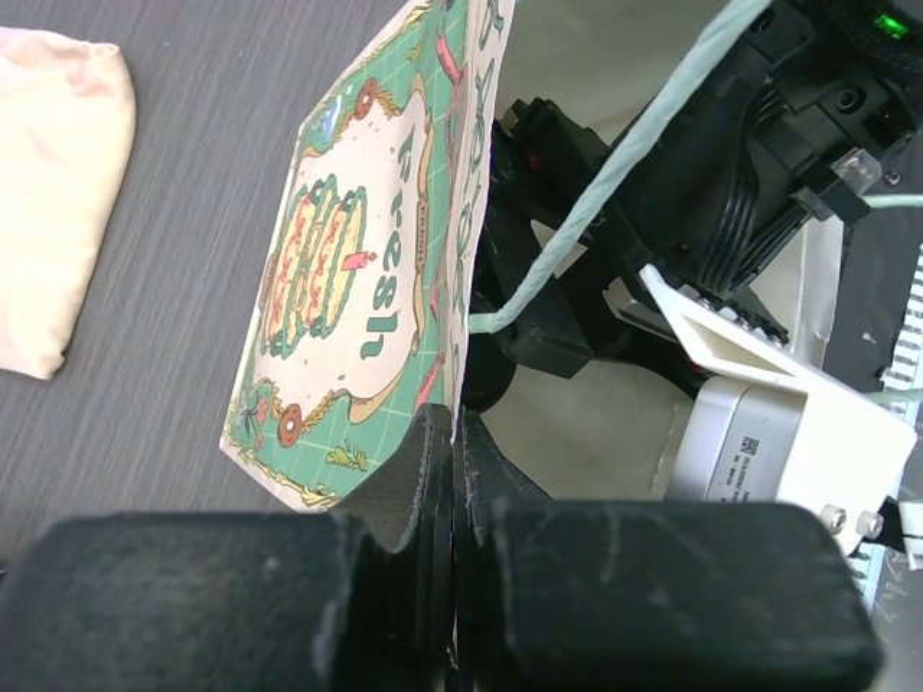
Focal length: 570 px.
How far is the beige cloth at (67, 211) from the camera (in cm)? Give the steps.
Actual size ≈ 23.9 cm
Opposite edges: (67, 38), (67, 343)
Apparent size = 343 − 38 = 305 px
Depth = focal length × actual size / apparent size = 570 × 23.9 / 305 = 44.7 cm
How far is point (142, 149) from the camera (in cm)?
43.8
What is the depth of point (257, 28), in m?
0.447
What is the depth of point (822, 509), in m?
0.109
